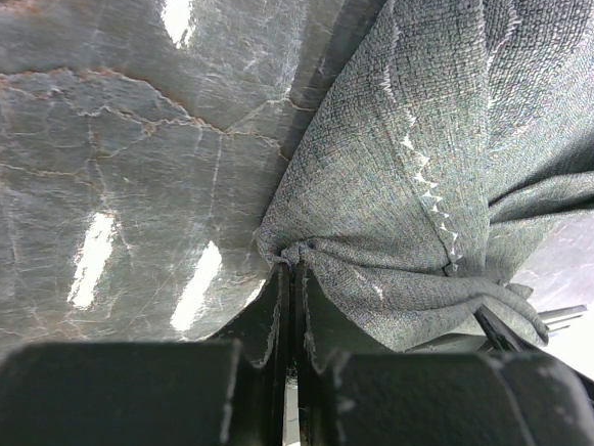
Is the surface at (332, 269) nearer the camera than the surface at (315, 58) is?
[a] Yes [b] No
[b] No
Camera distance of the surface at (182, 84)?
[a] 0.14 m [b] 0.06 m [c] 0.10 m
[c] 0.10 m
Of the two, the surface at (521, 154) and the surface at (101, 151), which one is farther back?
[a] the surface at (101, 151) [b] the surface at (521, 154)
[b] the surface at (521, 154)
Do you think the surface at (96, 185) or the surface at (430, 93) is closer to the camera?
[a] the surface at (430, 93) [b] the surface at (96, 185)
[b] the surface at (96, 185)
Now find how far the surface at (430, 93) is from the surface at (332, 269).
[a] 0.07 m [b] 0.05 m
[a] 0.07 m
how far the surface at (521, 154) from the surface at (182, 84)
[a] 0.12 m [b] 0.17 m
[b] 0.17 m
